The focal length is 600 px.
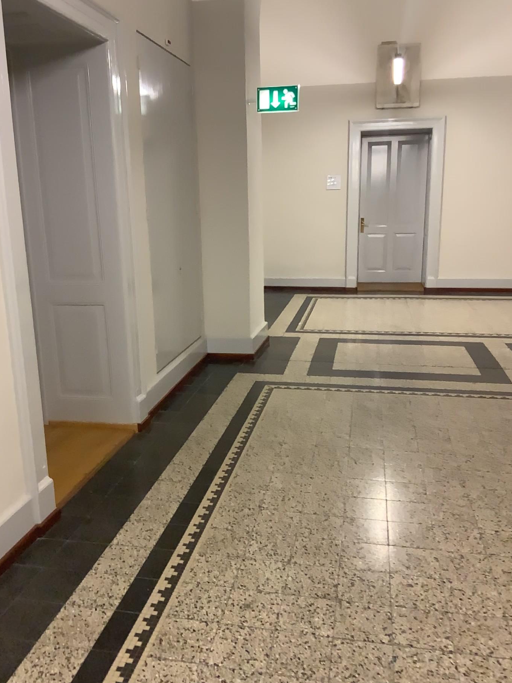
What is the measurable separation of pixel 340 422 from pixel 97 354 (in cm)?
164

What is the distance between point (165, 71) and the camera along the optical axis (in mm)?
4338

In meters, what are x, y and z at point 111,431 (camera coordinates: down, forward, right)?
(0.57, 3.86, -0.92)

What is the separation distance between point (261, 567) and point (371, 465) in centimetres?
112

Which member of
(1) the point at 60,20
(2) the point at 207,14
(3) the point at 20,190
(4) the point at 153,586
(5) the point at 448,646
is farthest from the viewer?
(2) the point at 207,14

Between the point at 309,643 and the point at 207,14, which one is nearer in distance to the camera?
the point at 309,643

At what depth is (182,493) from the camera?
10.1 ft

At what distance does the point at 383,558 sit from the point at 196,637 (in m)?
0.86

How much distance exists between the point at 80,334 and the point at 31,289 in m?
0.42

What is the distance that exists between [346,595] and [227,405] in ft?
7.08

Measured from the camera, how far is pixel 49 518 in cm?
278

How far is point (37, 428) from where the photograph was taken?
8.97ft

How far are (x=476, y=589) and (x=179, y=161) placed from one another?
3.69m

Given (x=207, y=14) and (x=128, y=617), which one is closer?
(x=128, y=617)

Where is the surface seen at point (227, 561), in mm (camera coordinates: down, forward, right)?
(906, 2509, -118)

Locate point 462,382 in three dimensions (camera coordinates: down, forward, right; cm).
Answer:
(32, 475, 161)

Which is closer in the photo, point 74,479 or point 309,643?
point 309,643

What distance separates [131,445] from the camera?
3.66 metres

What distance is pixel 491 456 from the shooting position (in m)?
3.44

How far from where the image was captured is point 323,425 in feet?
13.0

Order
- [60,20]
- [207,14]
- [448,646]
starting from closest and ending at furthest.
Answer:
[448,646] < [60,20] < [207,14]

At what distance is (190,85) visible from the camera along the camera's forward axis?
482cm

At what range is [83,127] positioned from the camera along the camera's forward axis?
11.5 feet
